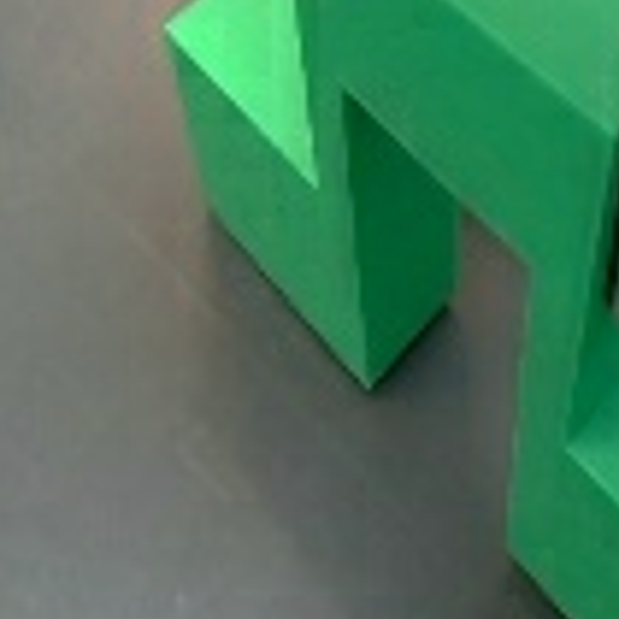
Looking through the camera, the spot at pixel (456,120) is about 5.3 inches away.
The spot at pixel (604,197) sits 4.6 inches from the camera.
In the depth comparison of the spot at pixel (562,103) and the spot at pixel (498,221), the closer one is the spot at pixel (562,103).
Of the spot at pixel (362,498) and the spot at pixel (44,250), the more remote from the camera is the spot at pixel (44,250).
